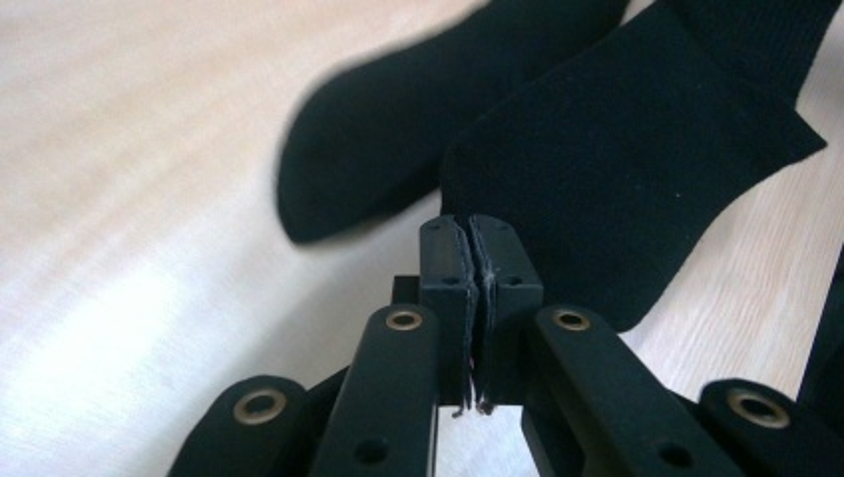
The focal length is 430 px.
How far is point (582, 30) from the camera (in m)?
0.250
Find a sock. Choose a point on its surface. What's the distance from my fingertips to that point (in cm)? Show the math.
Where the fingertips would meet: pixel (458, 267), depth ≈ 11.4 cm
Sock: pixel (608, 161), depth ≈ 16.8 cm
Ahead = object depth − fingertip depth = 16.8 − 11.4 = 5.4 cm
Right of the fingertips ≈ 6.3 cm
Down from the fingertips ≈ -3.8 cm
Straight-line distance = √(ahead² + right² + down²) = √(5.4² + 6.3² + (-3.8)²) = 9.1 cm
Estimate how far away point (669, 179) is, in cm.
17.4
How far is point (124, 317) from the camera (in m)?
0.144
